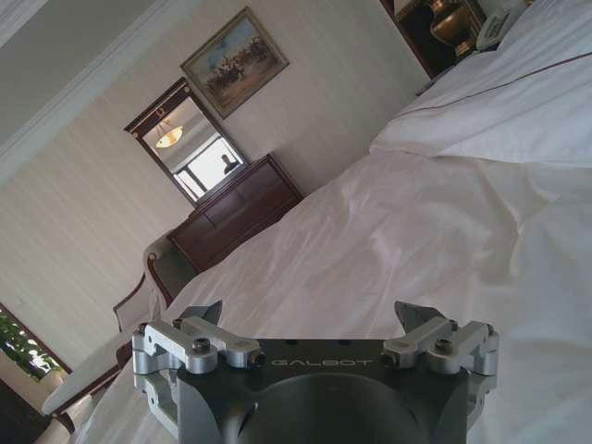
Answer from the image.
From where the camera sits, does the spot at pixel <107, 126> lie nearer than the spot at pixel <410, 234>?
A) No
B) Yes
A) No
Do you think the spot at pixel <511, 25> or the spot at pixel <412, 215> is closer to the camera?
A) the spot at pixel <412, 215>
B) the spot at pixel <511, 25>
A) the spot at pixel <412, 215>
In this picture, how far from the camera is the spot at pixel <280, 273>?
A) 2.0 m
B) 0.4 m
C) 0.9 m
C) 0.9 m
Between the spot at pixel <271, 236> and the spot at pixel <187, 29>, which is further from where the shot was taken?
A) the spot at pixel <187, 29>
B) the spot at pixel <271, 236>
A) the spot at pixel <187, 29>
How far off is the spot at pixel <412, 215> from the spot at pixel <187, 29>?
A) 5.3 m
B) 3.3 m
C) 2.1 m
B) 3.3 m
Can you estimate how far the spot at pixel <410, 234> is from the spot at pixel <280, 273>?
A) 0.6 m
B) 0.4 m
B) 0.4 m
Tell me the distance between the spot at pixel <271, 236> and the spot at pixel <107, 126>.
A) 2.8 m
B) 1.3 m
C) 0.6 m
A) 2.8 m
